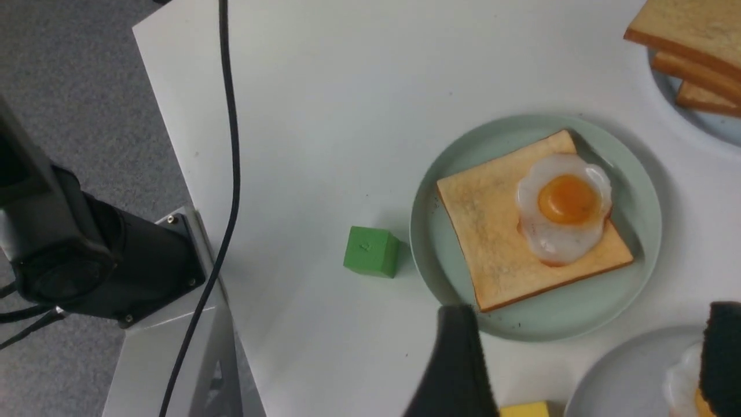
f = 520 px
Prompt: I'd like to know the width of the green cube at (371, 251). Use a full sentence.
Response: The true width of the green cube at (371, 251) is 4.8 cm.

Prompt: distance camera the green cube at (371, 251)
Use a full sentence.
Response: The z-distance from the camera to the green cube at (371, 251) is 42.5 cm.

